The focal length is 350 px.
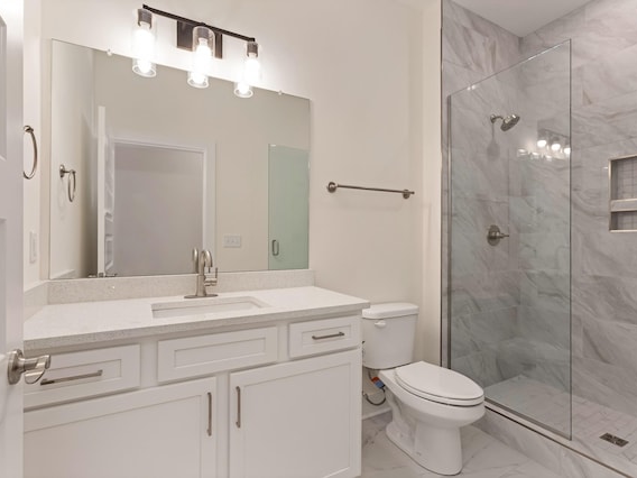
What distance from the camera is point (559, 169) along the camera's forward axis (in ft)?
6.47

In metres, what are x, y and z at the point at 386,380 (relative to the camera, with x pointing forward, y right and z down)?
(1.87, 0.36, 0.76)

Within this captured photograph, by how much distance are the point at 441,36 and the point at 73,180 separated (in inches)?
87.6

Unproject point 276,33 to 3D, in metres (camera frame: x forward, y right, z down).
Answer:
(1.90, -0.22, -1.10)

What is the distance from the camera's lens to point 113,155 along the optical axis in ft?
5.14

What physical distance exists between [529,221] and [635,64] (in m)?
1.12

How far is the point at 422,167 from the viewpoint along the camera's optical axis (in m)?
2.39

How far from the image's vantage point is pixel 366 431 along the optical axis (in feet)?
6.69

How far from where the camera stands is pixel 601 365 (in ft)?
7.14

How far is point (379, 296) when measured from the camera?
223 centimetres

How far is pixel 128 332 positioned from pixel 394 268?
162 centimetres

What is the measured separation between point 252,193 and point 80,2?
104 centimetres

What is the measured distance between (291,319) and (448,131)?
5.40ft

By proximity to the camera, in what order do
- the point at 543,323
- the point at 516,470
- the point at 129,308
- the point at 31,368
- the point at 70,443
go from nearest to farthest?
the point at 31,368 → the point at 70,443 → the point at 129,308 → the point at 516,470 → the point at 543,323

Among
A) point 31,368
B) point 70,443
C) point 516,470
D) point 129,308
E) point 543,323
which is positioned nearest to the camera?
point 31,368

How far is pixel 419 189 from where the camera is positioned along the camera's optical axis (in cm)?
239

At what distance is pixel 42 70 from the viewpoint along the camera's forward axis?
1.43m

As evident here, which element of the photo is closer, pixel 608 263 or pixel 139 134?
pixel 139 134

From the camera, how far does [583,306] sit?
228cm

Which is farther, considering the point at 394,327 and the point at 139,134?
the point at 394,327

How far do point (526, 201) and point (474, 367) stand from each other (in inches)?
42.2

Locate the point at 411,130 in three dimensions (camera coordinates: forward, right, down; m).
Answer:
(2.36, 0.63, -0.73)

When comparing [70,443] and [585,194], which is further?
[585,194]
